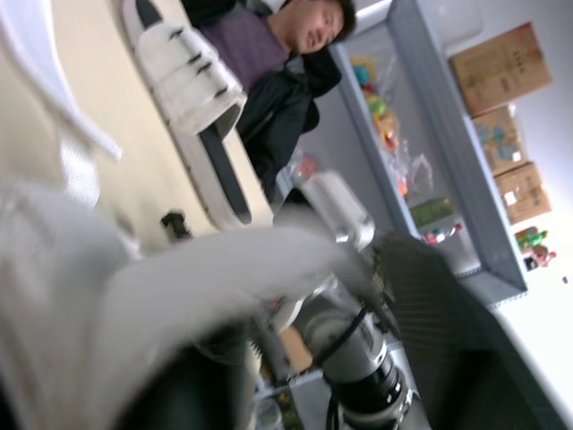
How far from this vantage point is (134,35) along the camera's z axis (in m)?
0.340

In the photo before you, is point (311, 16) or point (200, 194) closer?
point (200, 194)

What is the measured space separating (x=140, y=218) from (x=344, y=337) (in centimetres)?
18.2

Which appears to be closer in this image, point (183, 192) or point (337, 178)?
point (337, 178)

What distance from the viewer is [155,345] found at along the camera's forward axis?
0.065 metres

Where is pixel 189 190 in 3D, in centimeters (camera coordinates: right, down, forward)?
(-9.9, -2.4, 35.5)

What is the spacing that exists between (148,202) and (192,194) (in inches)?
3.76

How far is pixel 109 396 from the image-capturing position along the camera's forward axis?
0.200 feet

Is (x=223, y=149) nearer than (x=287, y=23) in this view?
Yes

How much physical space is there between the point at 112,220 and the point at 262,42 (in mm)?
961

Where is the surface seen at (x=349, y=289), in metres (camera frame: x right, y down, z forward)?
(0.015, 0.018, 0.083)

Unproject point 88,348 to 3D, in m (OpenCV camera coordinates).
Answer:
(-0.042, 0.028, 0.073)

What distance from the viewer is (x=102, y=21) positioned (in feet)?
1.041

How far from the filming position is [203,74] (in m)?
0.349

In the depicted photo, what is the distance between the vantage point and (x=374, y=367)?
0.974 ft

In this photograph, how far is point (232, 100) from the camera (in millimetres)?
364

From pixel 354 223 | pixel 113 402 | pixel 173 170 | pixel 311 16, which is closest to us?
pixel 113 402

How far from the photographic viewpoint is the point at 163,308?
7.0 centimetres

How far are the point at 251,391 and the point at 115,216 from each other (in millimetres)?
181

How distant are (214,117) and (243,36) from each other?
75.0 cm

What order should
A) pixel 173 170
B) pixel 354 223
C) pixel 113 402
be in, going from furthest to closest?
pixel 173 170 → pixel 354 223 → pixel 113 402

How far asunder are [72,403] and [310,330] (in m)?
0.235

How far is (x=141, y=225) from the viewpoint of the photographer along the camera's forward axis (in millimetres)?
245
